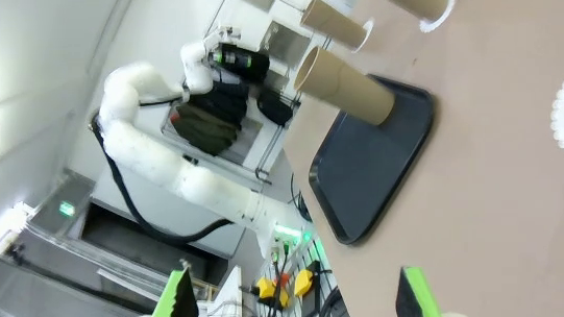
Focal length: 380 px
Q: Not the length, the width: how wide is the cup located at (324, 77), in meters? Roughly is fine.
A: Just about 0.07 meters.
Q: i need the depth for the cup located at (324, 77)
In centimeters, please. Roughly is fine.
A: Estimated at 57 centimeters.
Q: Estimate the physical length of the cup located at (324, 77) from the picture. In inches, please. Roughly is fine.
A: around 7 inches
